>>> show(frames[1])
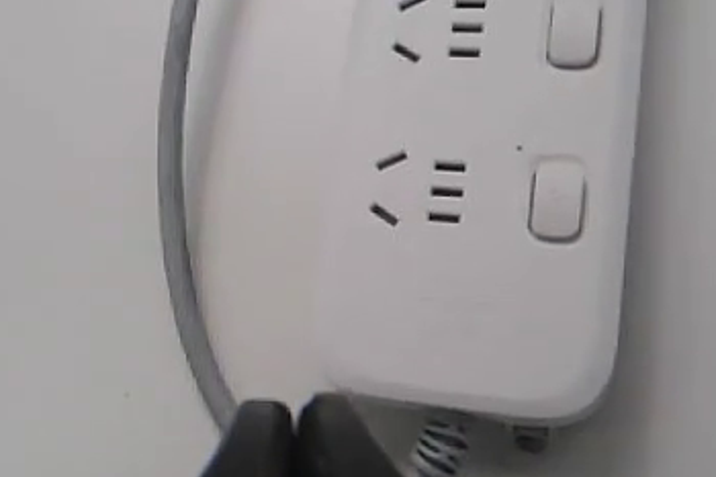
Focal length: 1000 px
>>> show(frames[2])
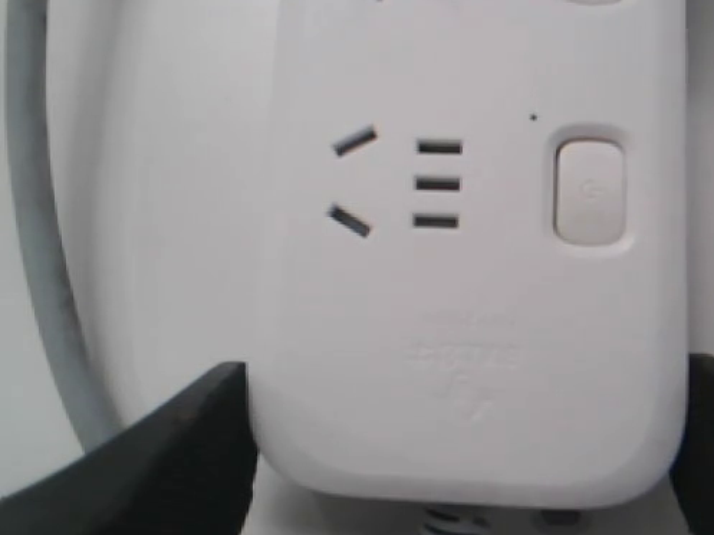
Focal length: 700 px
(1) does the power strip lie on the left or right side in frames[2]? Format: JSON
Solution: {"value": "right"}
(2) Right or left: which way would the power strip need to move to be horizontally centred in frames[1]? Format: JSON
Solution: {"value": "left"}
